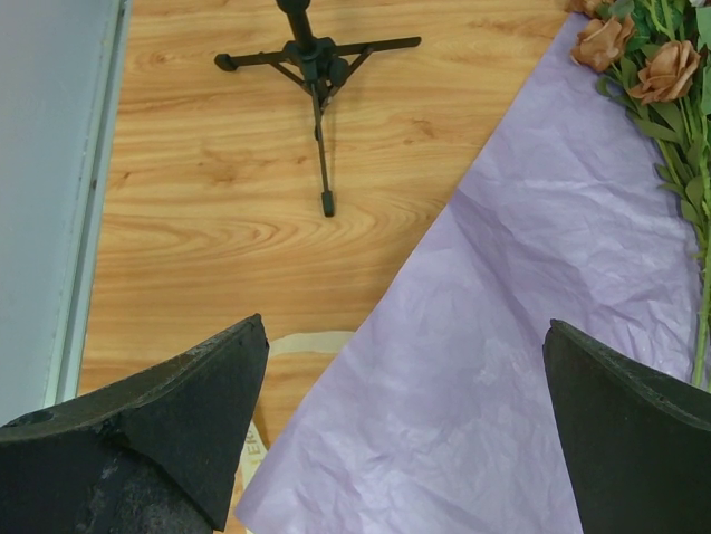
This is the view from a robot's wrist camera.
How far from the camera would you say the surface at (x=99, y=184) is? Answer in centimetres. roughly 47.2 centimetres
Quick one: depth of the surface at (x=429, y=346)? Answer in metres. roughly 0.327 metres
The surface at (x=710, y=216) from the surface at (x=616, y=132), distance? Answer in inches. roughly 4.2 inches
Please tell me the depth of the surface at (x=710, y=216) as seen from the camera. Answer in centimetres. roughly 34.6 centimetres
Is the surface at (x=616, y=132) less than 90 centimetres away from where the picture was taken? yes
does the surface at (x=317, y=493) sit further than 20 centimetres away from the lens yes
